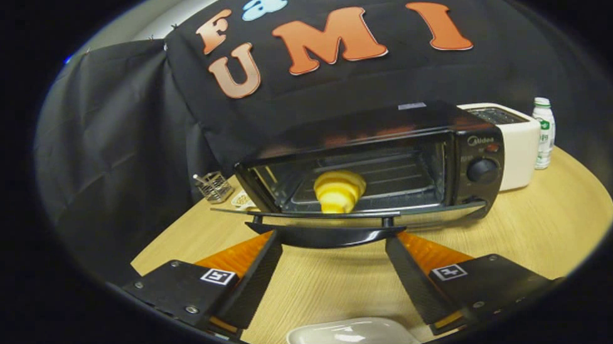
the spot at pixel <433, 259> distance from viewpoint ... 73 millimeters.
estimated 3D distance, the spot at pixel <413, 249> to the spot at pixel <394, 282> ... 144 millimeters.
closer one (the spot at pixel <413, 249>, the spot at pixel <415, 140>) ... The spot at pixel <413, 249>.
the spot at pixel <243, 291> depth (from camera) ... 67 millimeters.
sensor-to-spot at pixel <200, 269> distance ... 70 millimeters.
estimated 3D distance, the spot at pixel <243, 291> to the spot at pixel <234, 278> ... 8 millimeters.
